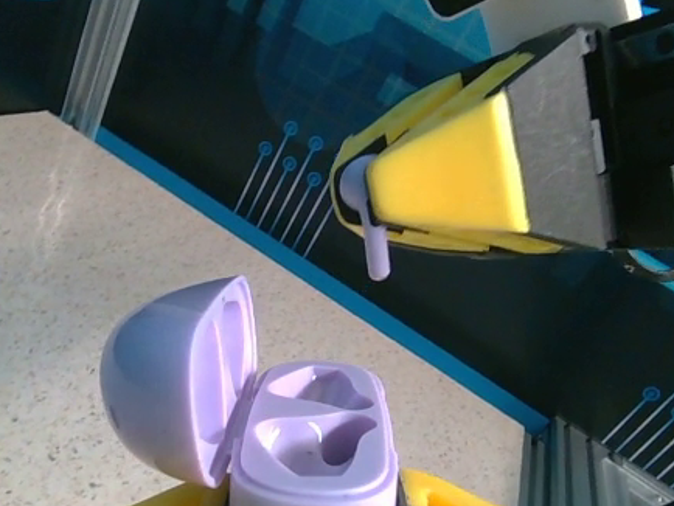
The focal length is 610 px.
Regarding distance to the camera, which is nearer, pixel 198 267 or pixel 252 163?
pixel 198 267

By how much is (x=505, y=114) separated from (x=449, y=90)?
0.046 m

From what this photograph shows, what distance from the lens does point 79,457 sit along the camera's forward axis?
372 mm

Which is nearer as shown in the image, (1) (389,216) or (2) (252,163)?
(1) (389,216)

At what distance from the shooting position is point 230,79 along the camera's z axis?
29.65 inches

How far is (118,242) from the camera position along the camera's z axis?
59.6 centimetres

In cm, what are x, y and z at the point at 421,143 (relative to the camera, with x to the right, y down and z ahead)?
(2.1, -2.7, 15.2)

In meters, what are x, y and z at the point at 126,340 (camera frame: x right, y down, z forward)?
(-0.026, 0.011, 0.074)

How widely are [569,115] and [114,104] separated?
76.6cm

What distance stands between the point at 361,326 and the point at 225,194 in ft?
0.855

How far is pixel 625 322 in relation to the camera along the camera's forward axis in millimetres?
678

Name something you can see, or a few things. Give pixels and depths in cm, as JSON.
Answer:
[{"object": "open lavender charging case", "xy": [312, 500], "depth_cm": 6.3}, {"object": "lavender earbud", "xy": [373, 241], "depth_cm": 16.2}]

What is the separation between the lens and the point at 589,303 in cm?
68.5

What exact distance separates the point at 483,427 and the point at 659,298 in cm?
23.4

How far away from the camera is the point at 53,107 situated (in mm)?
783

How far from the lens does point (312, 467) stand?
77 millimetres

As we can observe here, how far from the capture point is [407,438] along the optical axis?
0.556m

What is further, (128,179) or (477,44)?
(128,179)
